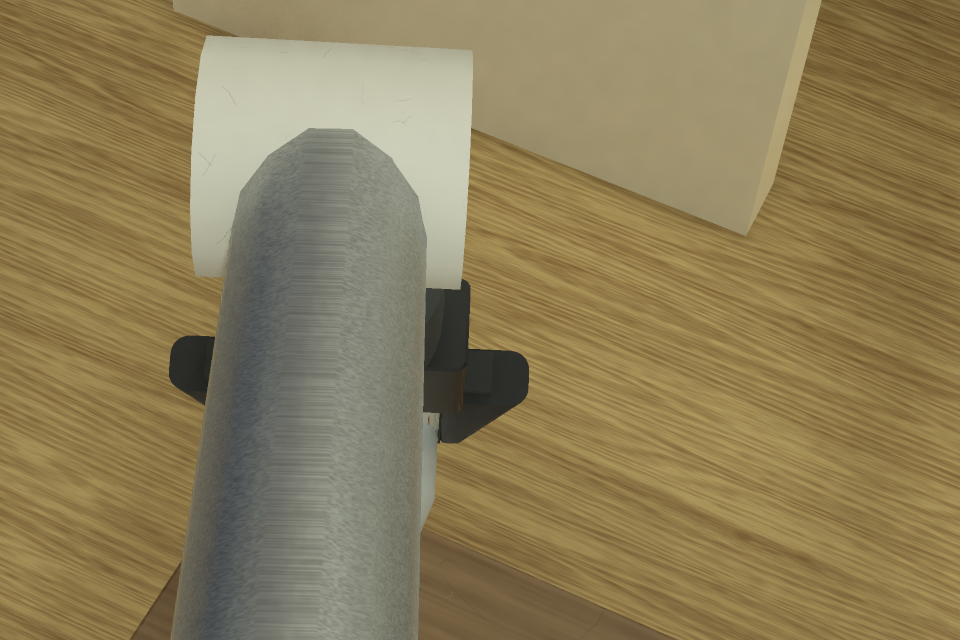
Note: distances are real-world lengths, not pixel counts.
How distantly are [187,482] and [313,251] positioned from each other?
4.994 feet

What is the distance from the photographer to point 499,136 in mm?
2208

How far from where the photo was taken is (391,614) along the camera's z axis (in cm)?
37.1

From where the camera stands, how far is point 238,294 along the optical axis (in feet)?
1.447

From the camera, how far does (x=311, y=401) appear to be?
40.2 centimetres

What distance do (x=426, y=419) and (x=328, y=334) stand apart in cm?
31.6

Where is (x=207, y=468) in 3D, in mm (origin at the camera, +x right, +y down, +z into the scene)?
(-52, 29, 401)

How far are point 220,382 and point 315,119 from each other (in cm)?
8.4

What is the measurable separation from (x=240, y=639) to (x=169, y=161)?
1850 millimetres

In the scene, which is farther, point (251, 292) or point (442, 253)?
point (442, 253)

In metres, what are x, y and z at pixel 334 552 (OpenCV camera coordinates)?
(-0.026, 0.041, 0.372)

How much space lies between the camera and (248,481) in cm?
38.7

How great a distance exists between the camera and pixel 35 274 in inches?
81.50

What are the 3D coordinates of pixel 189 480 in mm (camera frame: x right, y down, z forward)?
(-270, 149, 1937)

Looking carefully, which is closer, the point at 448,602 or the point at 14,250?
the point at 448,602

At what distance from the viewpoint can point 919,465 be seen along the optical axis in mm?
1996

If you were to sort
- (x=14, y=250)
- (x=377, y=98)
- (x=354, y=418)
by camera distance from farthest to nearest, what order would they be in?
(x=14, y=250), (x=377, y=98), (x=354, y=418)

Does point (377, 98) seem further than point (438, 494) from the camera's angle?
No

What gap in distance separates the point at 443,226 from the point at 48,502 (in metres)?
1.495

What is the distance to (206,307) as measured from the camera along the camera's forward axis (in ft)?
6.753

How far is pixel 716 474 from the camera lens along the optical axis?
6.484 feet

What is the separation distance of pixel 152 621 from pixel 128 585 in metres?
0.901

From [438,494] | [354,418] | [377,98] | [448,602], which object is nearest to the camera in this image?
[354,418]
